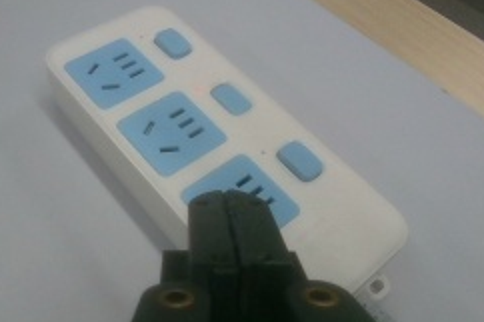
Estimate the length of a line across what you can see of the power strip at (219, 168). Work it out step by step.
True size ≈ 16.8 cm
Opposite edges: (70, 38), (358, 289)
Size in the image = √((358 - 70)² + (289 - 38)²) = 382 px
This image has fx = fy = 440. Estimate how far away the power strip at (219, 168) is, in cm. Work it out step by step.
Depth = focal length × true size / size in the image = 440 × 16.8 / 382 = 19.4 cm
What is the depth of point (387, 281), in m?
0.18
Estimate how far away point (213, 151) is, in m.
0.18
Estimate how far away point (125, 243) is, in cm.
19.0
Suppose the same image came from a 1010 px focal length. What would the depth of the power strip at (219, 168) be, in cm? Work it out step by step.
Depth = focal length × true size / size in the image = 1010 × 16.8 / 382 = 44.4 cm
